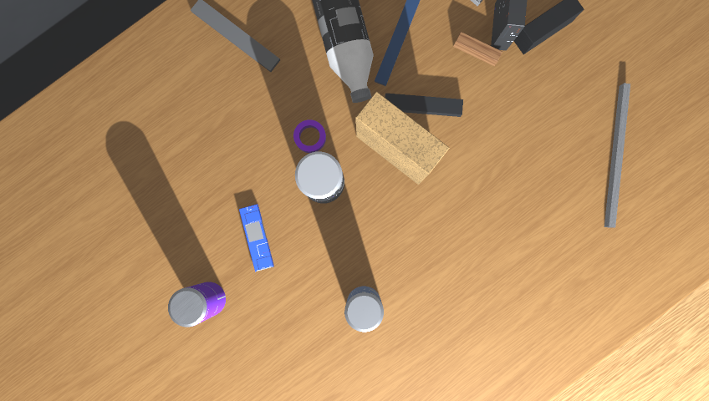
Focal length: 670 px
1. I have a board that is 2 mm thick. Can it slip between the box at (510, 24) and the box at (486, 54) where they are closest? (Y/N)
Y
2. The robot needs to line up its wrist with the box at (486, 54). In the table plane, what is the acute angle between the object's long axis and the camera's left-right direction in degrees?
about 26 degrees
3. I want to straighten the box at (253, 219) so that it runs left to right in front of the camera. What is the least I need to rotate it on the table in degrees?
about 75 degrees
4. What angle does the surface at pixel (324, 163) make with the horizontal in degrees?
about 0 degrees
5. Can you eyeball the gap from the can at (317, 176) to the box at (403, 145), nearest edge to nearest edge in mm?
about 55 mm
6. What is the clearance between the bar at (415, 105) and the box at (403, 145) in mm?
about 14 mm
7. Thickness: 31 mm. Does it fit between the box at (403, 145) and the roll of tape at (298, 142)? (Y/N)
Y
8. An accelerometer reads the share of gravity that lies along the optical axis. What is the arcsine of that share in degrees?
about 87 degrees
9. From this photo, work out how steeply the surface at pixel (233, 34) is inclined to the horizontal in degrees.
about 1 degree
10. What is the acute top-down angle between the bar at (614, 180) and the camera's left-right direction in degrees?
about 83 degrees
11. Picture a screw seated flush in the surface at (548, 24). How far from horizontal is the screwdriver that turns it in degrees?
about 90 degrees
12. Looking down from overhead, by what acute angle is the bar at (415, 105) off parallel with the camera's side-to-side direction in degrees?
about 5 degrees
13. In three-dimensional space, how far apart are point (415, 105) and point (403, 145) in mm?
about 171 mm
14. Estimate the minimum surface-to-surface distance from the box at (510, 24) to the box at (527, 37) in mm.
about 9 mm
